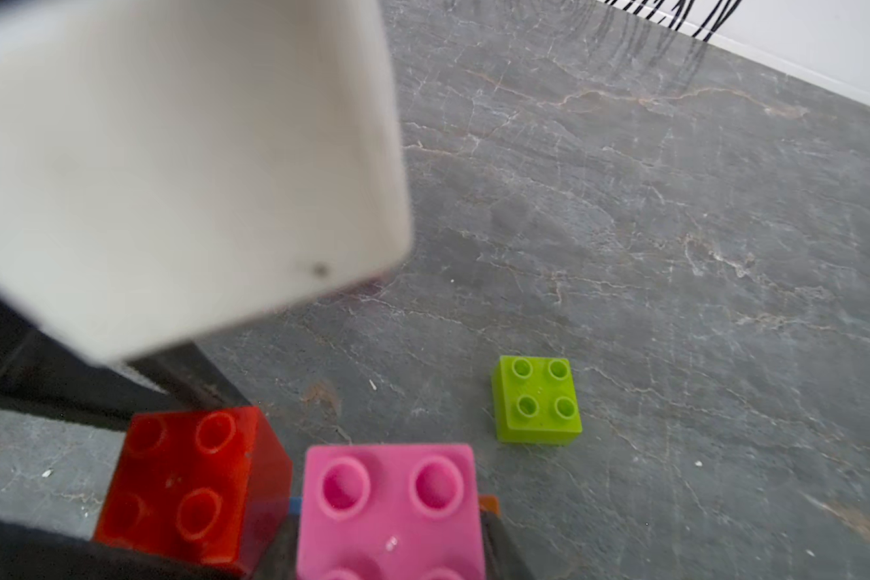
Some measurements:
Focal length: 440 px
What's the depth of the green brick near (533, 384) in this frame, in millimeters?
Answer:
194 millimeters
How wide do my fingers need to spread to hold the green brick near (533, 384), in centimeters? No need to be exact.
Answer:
3 centimeters
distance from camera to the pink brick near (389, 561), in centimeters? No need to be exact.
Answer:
7 centimeters
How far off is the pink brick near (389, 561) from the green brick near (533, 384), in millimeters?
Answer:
138 millimeters
